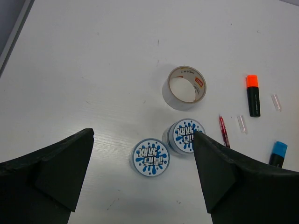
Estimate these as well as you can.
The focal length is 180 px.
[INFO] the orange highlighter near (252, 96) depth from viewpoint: 435 millimeters.
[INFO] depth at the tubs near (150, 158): 299 millimeters.
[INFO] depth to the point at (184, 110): 407 millimeters.
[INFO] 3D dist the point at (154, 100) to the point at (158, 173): 163 millimeters.
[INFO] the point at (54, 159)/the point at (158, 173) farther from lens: The point at (158, 173).
